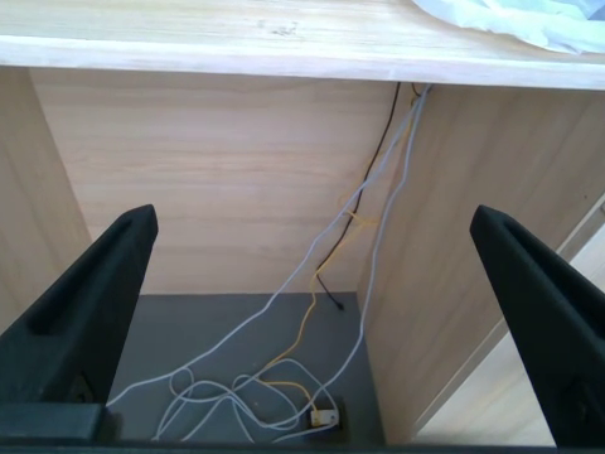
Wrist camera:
Could you check which is nearer to the camera, the surface at (110,128) or the surface at (320,279)?
The surface at (110,128).
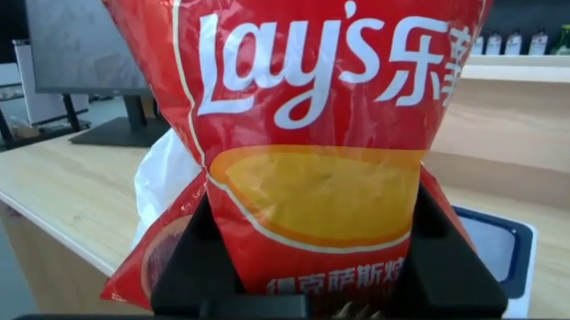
Could you check which is nearer to the camera, the surface at (118,89) or the surface at (466,3)?
The surface at (466,3).
